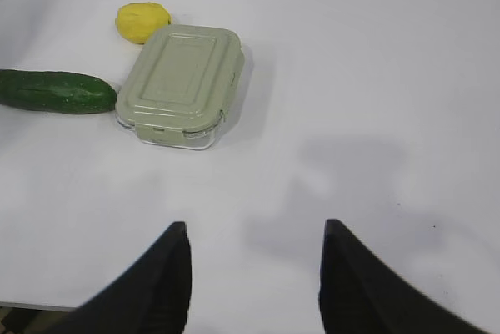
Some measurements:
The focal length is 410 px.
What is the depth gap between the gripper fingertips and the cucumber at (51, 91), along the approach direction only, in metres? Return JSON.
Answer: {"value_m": 0.333}
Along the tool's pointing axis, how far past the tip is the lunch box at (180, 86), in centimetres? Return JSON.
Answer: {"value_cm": 30.0}
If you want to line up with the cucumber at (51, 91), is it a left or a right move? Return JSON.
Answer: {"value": "left"}
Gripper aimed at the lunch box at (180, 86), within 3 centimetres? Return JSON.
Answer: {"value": false}
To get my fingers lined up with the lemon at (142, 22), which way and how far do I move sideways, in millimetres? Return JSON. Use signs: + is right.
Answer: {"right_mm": -125}
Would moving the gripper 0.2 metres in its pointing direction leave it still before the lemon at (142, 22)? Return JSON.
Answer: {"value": true}
